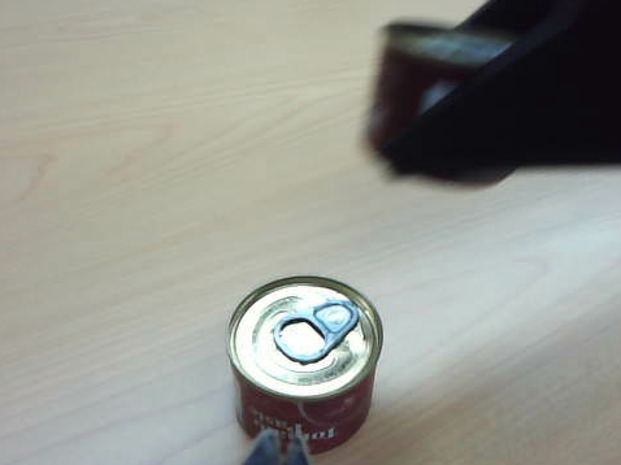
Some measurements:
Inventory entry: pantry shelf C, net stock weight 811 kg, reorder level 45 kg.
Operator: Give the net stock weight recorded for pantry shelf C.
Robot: 811 kg
Operator: Tell me the distance between the camera and point (17, 17).
Robot: Around 20.1 inches.
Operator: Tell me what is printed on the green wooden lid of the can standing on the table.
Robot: The can's lid is not green wood; it is shiny metal with a pull tab.
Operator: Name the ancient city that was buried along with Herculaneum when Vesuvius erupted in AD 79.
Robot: Pompeii
Operator: What distance separates the spot at pixel (304, 359) from the camera?
Robot: Estimated at 7.8 inches.
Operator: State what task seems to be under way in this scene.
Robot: A dark gripper seems to be moving or stacking small cans over a table.
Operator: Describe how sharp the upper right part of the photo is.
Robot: Blurry and out of focus
Operator: Is point (486, 207) in front of point (25, 127), as seen from the camera? Return a boolean.
Robot: True
